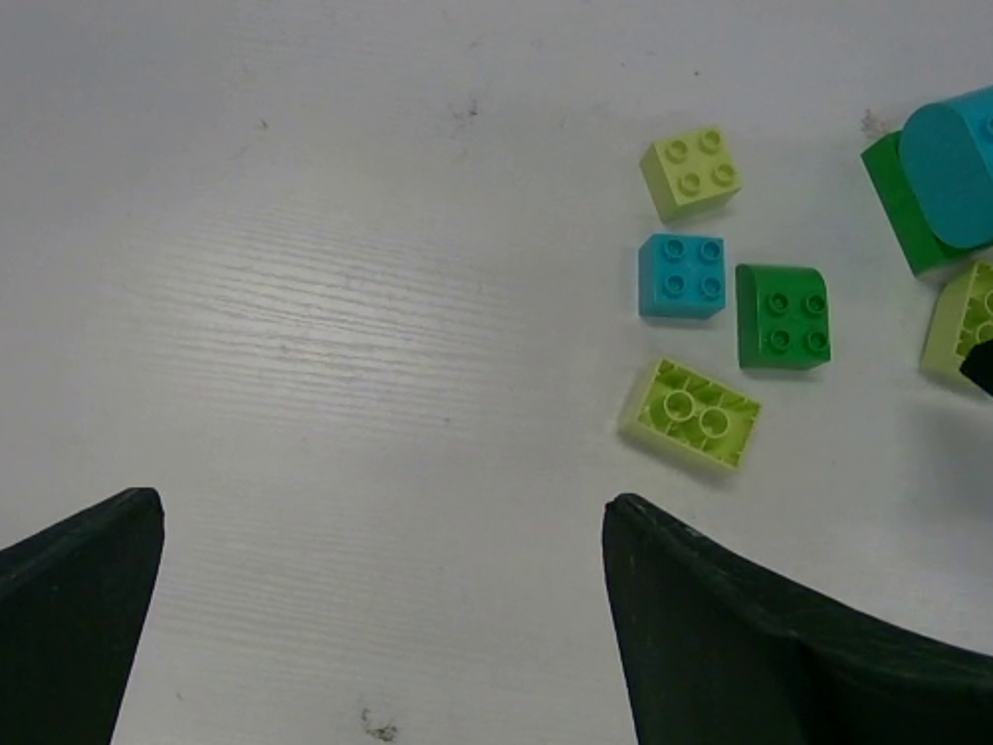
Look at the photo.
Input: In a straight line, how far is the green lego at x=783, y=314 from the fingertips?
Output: 24.7 cm from the fingertips.
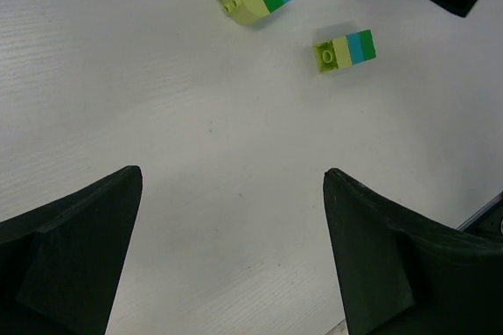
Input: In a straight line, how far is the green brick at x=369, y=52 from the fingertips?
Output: 28.0 cm from the fingertips.
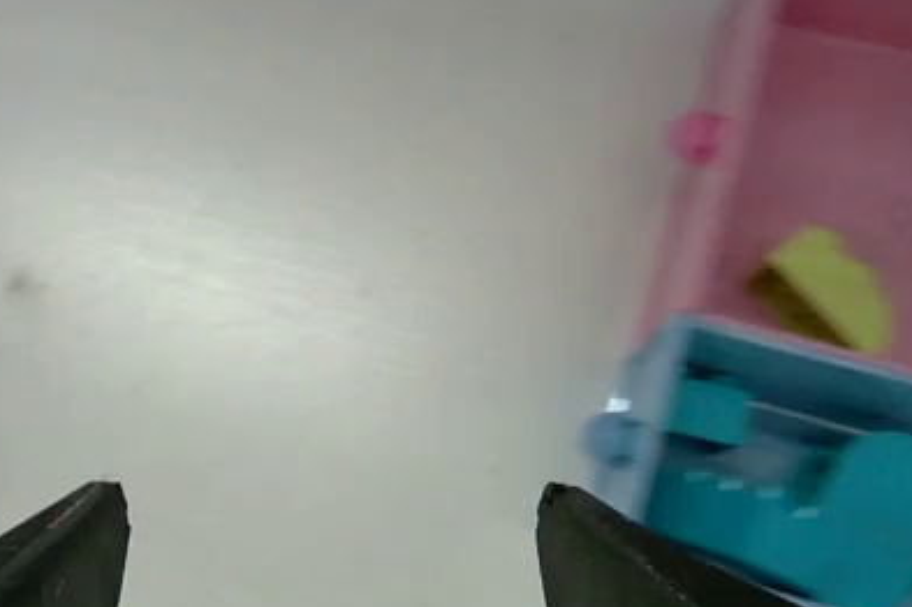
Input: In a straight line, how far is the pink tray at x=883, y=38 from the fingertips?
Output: 32.5 cm from the fingertips.
